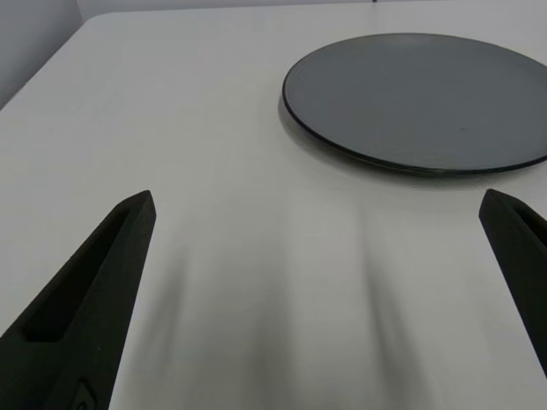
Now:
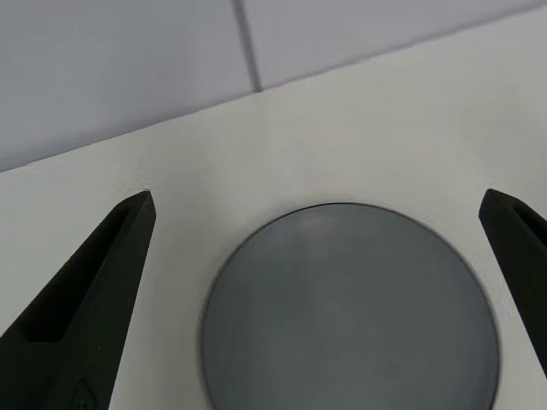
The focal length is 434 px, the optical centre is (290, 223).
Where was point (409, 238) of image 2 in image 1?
[498, 62]
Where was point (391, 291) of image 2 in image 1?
[474, 90]
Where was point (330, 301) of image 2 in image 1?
[413, 88]
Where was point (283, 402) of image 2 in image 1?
[351, 130]
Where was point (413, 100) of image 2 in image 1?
[515, 20]
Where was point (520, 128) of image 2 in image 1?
out of view
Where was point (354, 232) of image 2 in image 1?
[445, 55]
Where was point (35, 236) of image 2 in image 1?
[162, 38]
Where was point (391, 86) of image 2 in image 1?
[496, 12]
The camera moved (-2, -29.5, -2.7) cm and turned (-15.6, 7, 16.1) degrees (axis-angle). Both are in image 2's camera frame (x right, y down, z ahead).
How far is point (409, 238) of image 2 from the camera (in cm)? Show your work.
Match in image 1: (498, 62)
Lens distortion: small
With the camera's turn undone = (498, 62) rotated by (15.6, -7, -16.1) degrees = (390, -133)
Parallax in y = -133 − 238 = -371 px
Pixels from centre = -133 − 223 = -356 px
Depth = (focal length × move down − pixels from centre × move ahead) ÷ parallax = (434 × (-29.5) − (-356) × (-2.7)) ÷ (-371) = (-12803 − 961.2) ÷ (-371) = -13764.2 ÷ (-371) = 37.1 cm
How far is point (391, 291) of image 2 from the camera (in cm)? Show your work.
Match in image 1: (474, 90)
Lens distortion: small
With the camera's turn undone = (474, 90) rotated by (15.6, -7, -16.1) degrees = (371, -91)
Parallax in y = -91 − 291 = -382 px
Pixels from centre = -91 − 223 = -314 px
Depth = (focal length × move down − pixels from centre × move ahead) ÷ parallax = (434 × (-29.5) − (-314) × (-2.7)) ÷ (-382) = (-12803 − 847.8) ÷ (-382) = -13650.8 ÷ (-382) = 35.7 cm
